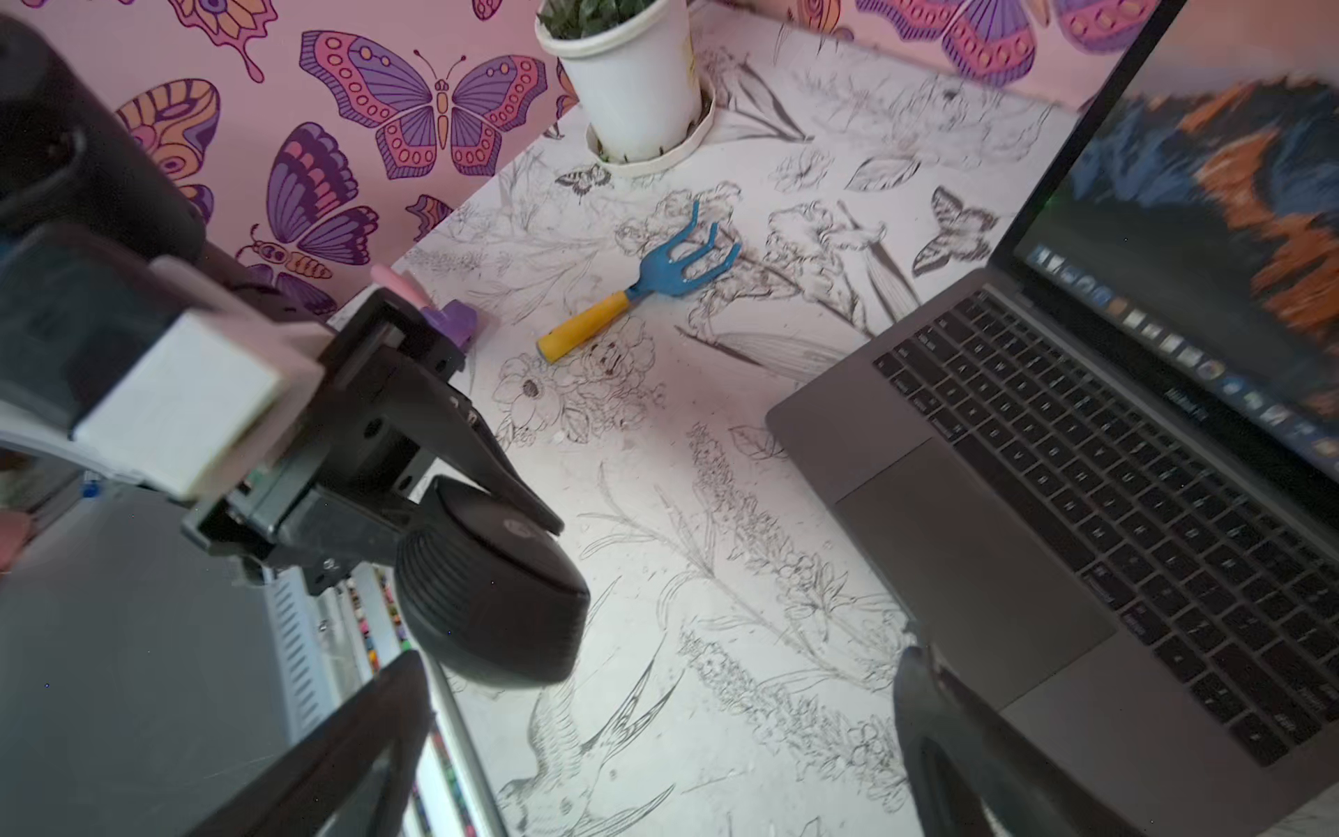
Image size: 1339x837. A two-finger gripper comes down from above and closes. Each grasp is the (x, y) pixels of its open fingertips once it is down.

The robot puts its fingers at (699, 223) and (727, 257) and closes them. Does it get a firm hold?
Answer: No

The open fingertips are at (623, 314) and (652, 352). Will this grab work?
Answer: No

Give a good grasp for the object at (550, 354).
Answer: [[611, 288], [643, 321]]

